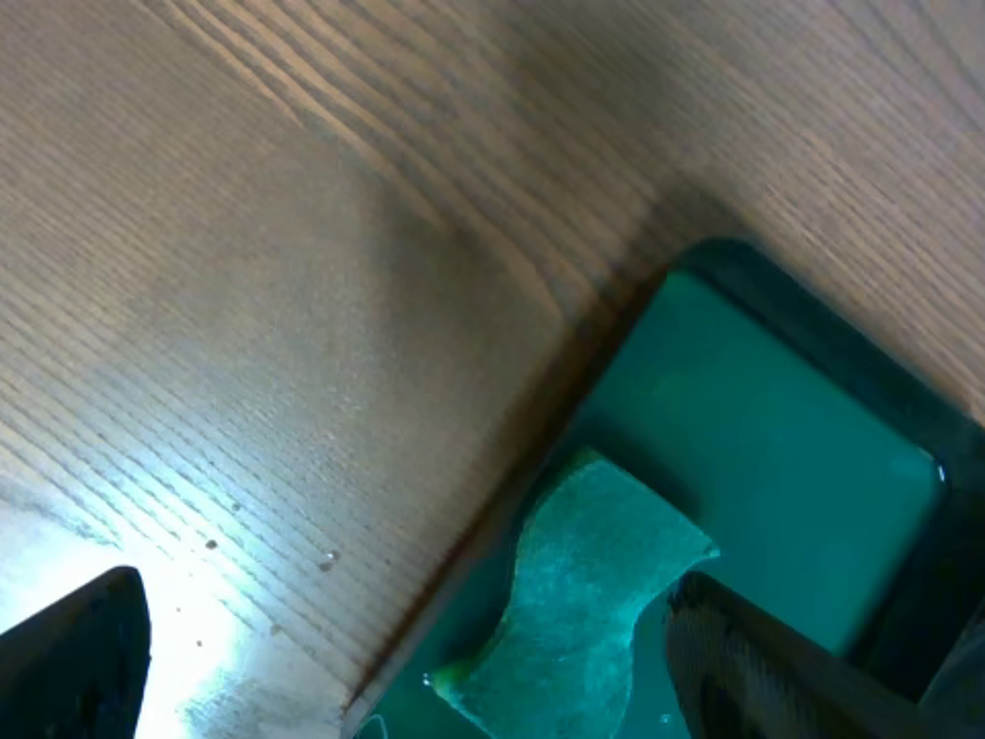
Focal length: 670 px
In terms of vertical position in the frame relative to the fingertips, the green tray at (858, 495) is further up.
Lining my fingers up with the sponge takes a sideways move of 8.0 cm right.
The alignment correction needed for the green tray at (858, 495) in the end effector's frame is 20.6 cm right and 11.2 cm down.
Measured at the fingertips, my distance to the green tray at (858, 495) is 29.4 cm.
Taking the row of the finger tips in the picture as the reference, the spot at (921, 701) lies below it.
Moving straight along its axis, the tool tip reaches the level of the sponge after 13.3 cm.
